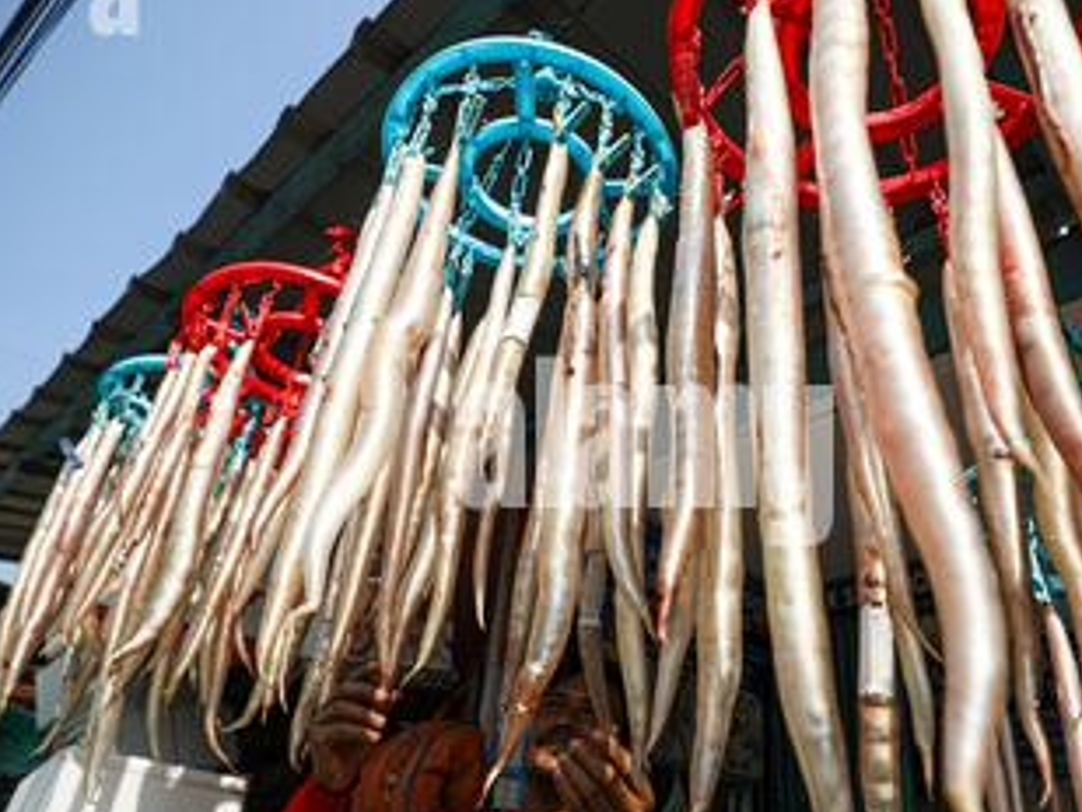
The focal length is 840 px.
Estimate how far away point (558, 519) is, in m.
0.668
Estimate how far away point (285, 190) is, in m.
1.690
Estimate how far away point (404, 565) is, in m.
0.801
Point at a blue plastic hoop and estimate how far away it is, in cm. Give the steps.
Position in the image: (530, 124)
Endpoints: (390, 110), (670, 138)
Size in the image = √((670 − 390)² + (138 − 110)²) = 281 px
Real size ≈ 34.5 cm
Depth = focal length × real size / size in the image = 840 × 34.5 / 281 = 103.1 cm
